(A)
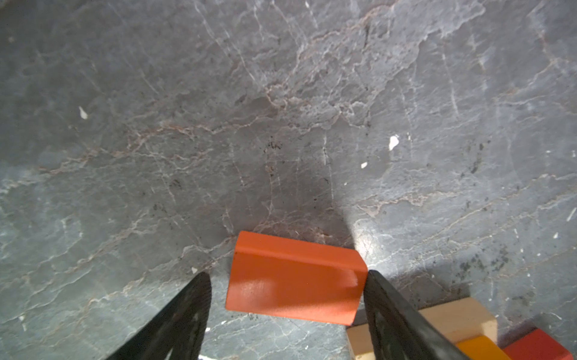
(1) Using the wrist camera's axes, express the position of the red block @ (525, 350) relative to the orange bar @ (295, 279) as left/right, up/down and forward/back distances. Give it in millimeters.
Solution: right 137, down 56 and forward 33
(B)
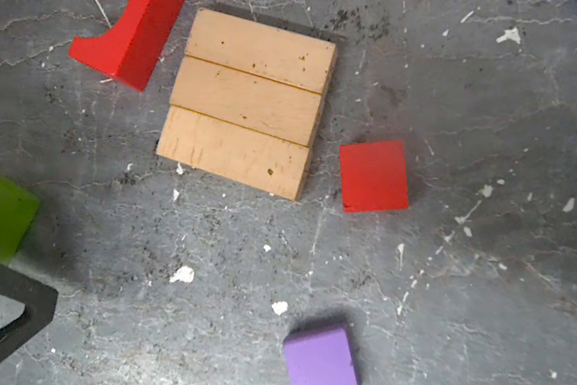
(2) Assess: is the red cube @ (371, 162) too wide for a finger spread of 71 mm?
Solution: No.
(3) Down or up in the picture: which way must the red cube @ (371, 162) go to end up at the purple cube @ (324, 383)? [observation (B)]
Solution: down
